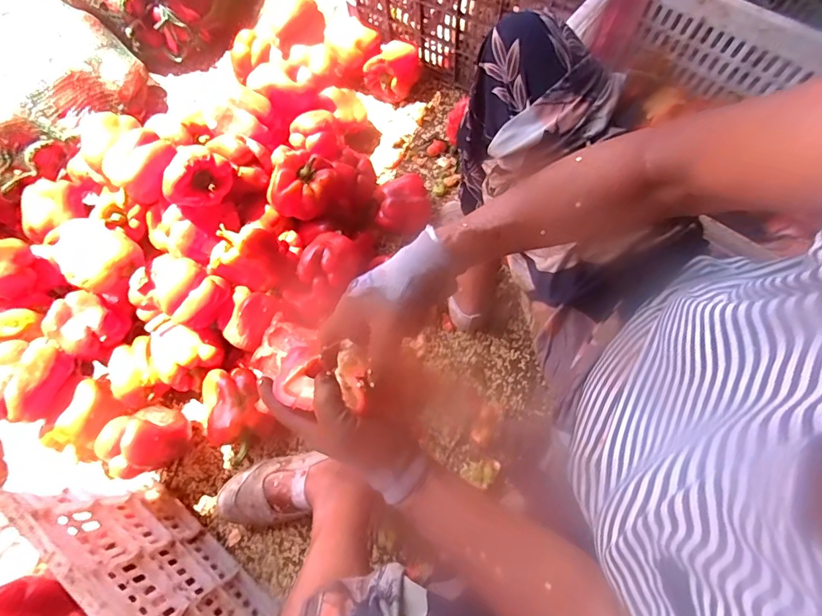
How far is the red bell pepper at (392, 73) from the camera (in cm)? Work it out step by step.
Opposite edges: (394, 40), (394, 106)
True size ≈ 13.8 cm
Size in pixels = 106 - 40 = 66 px
Focal length ≈ 450 px
Depth = focal length * true size / size in pixels = 450 * 13.8 / 66 = 94.1 cm
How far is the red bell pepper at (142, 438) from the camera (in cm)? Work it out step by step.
Opposite edges: (95, 456), (191, 425)
True size ≈ 14.5 cm
Size in pixels = sqrt((191 - 95)^2 + (456 - 425)^2) = 101 px
Depth = focal length * true size / size in pixels = 450 * 14.5 / 101 = 64.6 cm
